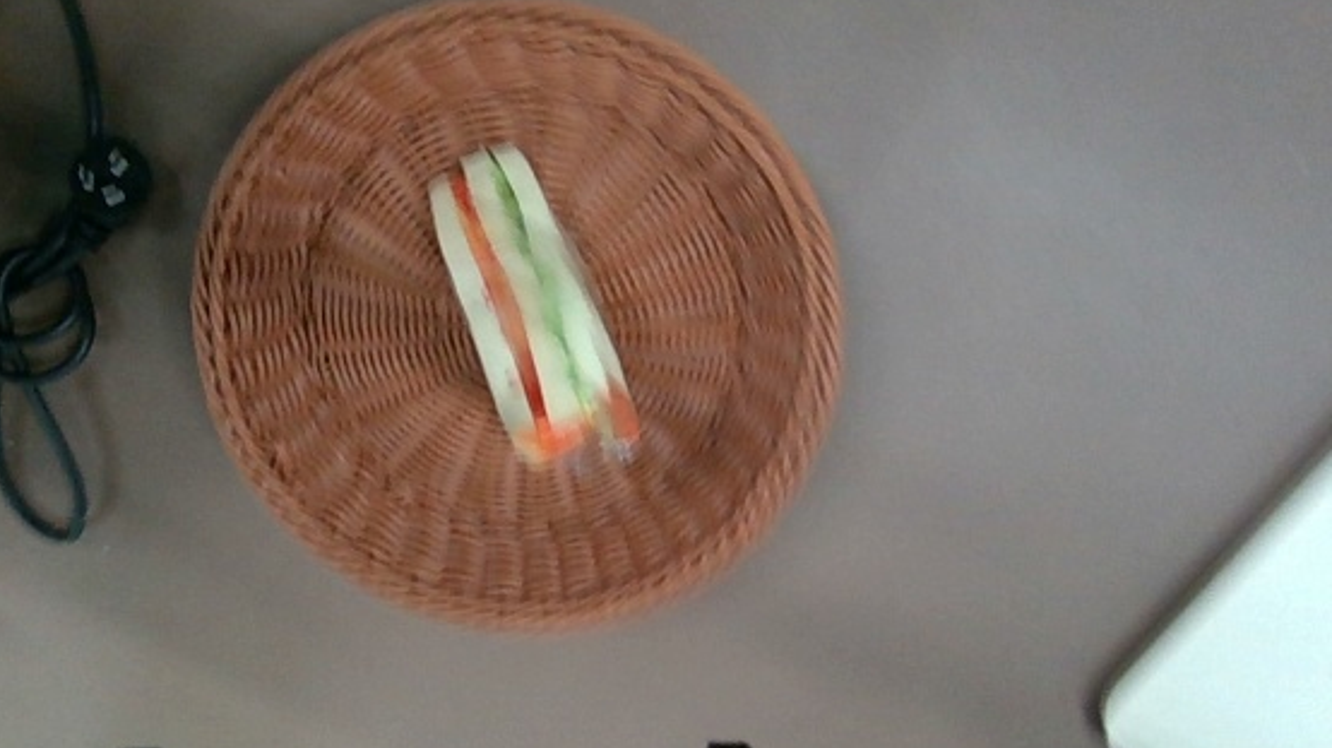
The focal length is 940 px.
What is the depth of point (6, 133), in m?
0.46
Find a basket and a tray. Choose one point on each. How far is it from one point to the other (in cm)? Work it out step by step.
Basket: pixel (347, 417), depth ≈ 47.0 cm
Tray: pixel (1239, 708), depth ≈ 51.1 cm
Difference across the image ≈ 50.8 cm
Depth difference = 51.1 − 47.0 = 4.1 cm
Distance = √(difference across the image² + depth difference²) = √(50.8² + 4.1²) = 51.0 cm
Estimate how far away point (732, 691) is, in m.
0.53
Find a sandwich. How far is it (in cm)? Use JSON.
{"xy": [534, 333], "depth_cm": 38.5}
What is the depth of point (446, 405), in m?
0.47
